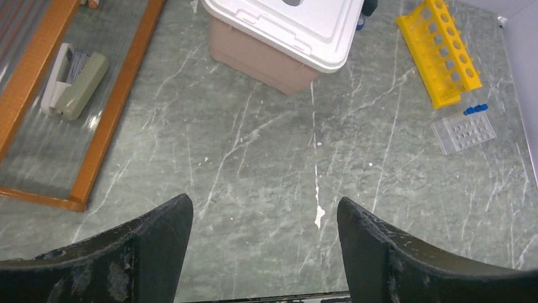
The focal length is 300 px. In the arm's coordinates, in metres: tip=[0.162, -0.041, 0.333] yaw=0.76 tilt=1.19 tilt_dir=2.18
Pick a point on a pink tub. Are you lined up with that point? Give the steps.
Pink tub: at (261, 59)
Spot straight below the gripper: (198, 229)
Offset right in the image ≈ 0.065 m
Offset up in the image ≈ 0.250 m
Image right, in the arm's axes = (cos(yaw), sin(yaw)) = (cos(0.76), sin(0.76)) = (0.725, 0.689)
Image up, in the arm's axes = (-sin(yaw), cos(yaw)) = (-0.689, 0.725)
Move = offset right * image right + offset up * image up = 0.065 * (0.725, 0.689) + 0.250 * (-0.689, 0.725) = (-0.125, 0.226) m
New position = tip + move = (0.162, -0.041) + (-0.125, 0.226) = (0.037, 0.185) m
Length of the move = sqrt((-0.125)^2 + 0.226^2) = 0.258 m
Lined up (within 0.02 m)? 0.258 >= 0.02, so no
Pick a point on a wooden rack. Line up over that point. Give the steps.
Wooden rack: at (122, 91)
Spot straight below the gripper: (198, 229)
Offset right in the image ≈ -0.127 m
Offset up in the image ≈ 0.194 m
Image right, in the arm's axes = (cos(yaw), sin(yaw)) = (cos(0.76), sin(0.76)) = (0.725, 0.689)
Image up, in the arm's axes = (-sin(yaw), cos(yaw)) = (-0.689, 0.725)
Move = offset right * image right + offset up * image up = -0.127 * (0.725, 0.689) + 0.194 * (-0.689, 0.725) = (-0.226, 0.053) m
New position = tip + move = (0.162, -0.041) + (-0.226, 0.053) = (-0.064, 0.012) m
Length of the move = sqrt((-0.226)^2 + 0.053^2) = 0.232 m
Lined up to begin with (within 0.02 m)? 0.232 >= 0.02, so no
